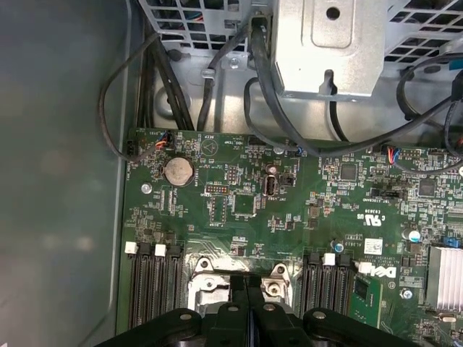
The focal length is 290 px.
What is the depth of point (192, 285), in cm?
20.7
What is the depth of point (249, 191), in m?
0.209
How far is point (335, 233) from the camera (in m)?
0.208
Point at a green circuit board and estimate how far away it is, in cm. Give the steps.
Location: (257, 207)
Edges: (122, 230), (441, 243)
Apparent span = √((441 − 122)² + (243 − 230)²) = 319 px
Real span ≈ 23.3 cm
Depth = focal length × real span / apparent span = 290 × 23.3 / 319 = 21.2 cm
